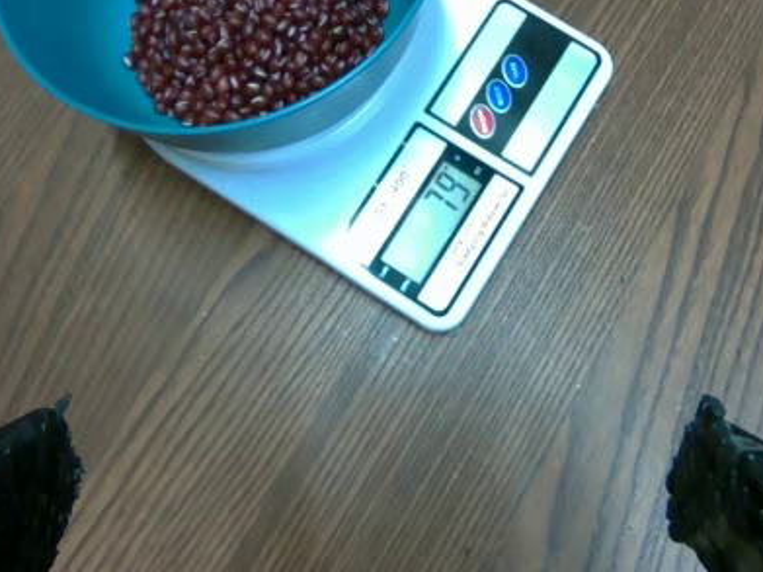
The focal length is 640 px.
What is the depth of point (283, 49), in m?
0.261
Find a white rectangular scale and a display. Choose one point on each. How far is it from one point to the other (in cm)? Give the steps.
White rectangular scale: pixel (399, 194), depth ≈ 27.6 cm
Display: pixel (447, 198), depth ≈ 27.6 cm
Offset across the image ≈ 2.1 cm
Depth offset = 27.6 - 27.6 = 0.0 cm
Distance = √(offset across the image² + depth offset²) = √(2.1² + 0.0²) = 2.1 cm
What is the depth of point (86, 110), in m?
0.203
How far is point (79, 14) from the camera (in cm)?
26.3
